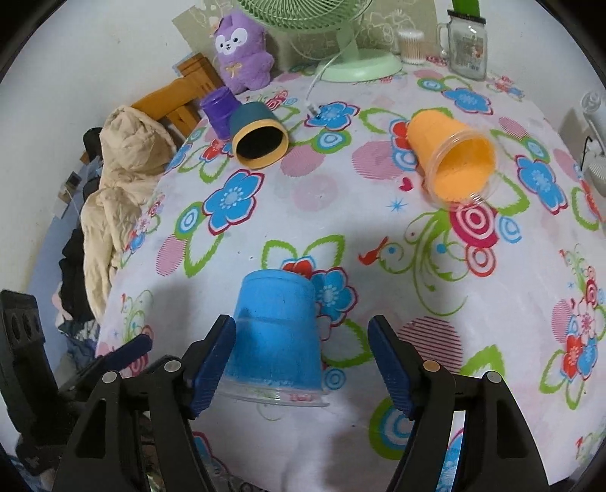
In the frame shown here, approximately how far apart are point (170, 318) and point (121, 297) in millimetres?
135

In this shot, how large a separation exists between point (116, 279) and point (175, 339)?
0.194 meters

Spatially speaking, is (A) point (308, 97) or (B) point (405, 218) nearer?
(B) point (405, 218)

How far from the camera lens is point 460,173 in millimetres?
170

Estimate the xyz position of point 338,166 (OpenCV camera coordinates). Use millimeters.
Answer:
(39, -96, 228)

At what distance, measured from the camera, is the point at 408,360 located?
76 mm

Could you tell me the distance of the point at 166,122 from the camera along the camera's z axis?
590mm

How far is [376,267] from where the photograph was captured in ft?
0.564

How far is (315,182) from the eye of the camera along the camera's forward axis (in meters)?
0.228

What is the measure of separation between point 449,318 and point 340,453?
124mm

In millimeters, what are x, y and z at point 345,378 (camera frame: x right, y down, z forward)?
(31, 83, 145)

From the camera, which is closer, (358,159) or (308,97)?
(358,159)

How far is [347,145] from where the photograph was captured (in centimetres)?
23.7

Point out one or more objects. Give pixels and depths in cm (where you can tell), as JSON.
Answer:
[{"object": "orange cup", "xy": [450, 159]}, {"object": "flowered tablecloth", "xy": [341, 226], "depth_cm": 19.7}, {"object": "blue cup", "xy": [274, 333], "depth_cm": 11.9}, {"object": "teal cup", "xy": [257, 137], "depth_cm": 28.6}, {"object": "upside-down purple cup", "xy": [219, 110], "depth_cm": 28.0}]

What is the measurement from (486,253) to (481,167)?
7.8 centimetres

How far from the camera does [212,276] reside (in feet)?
0.723

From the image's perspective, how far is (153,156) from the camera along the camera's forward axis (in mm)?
570
